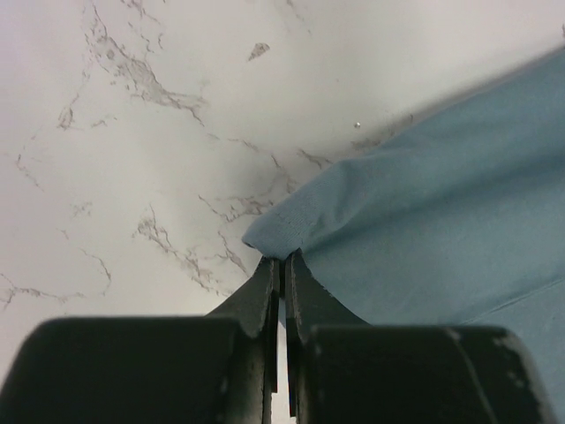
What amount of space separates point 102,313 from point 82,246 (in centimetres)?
4.2

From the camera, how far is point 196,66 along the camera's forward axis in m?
0.177

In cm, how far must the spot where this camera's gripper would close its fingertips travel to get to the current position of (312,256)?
2.7

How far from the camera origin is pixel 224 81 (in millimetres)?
177

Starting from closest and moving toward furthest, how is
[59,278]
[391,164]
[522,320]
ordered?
[391,164] < [522,320] < [59,278]

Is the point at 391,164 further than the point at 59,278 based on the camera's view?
No

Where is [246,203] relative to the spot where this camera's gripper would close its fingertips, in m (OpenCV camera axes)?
(-0.020, -0.024, 0.039)

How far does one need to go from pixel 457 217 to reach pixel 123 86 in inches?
7.28

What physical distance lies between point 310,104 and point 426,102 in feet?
0.191

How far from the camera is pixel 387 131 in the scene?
0.577 feet

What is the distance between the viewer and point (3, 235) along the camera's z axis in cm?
20.2

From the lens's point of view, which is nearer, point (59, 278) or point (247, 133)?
point (247, 133)

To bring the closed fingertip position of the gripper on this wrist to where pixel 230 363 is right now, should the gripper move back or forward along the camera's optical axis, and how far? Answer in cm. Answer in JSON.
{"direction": "back", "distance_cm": 11.2}

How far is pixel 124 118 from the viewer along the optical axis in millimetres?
185

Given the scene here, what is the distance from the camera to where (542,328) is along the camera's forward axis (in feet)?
0.604

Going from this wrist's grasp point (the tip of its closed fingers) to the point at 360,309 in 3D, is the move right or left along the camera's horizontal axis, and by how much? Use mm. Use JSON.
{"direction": "right", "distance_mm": 40}

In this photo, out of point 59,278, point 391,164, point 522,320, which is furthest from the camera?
point 59,278

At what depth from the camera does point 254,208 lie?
0.188 metres

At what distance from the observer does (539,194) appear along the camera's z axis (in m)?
0.168

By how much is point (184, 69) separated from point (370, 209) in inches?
4.68

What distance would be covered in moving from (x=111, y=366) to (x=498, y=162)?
0.603ft

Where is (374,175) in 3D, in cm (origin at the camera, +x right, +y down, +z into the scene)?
(4.1, -1.8, 16.2)

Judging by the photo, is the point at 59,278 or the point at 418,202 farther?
the point at 59,278

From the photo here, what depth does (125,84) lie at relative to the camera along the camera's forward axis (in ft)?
0.595

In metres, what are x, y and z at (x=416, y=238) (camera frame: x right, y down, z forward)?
(0.064, 0.012, 0.173)

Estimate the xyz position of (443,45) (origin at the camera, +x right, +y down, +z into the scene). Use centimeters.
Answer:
(7.6, -8.2, 16.7)

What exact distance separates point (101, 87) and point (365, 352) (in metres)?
0.201
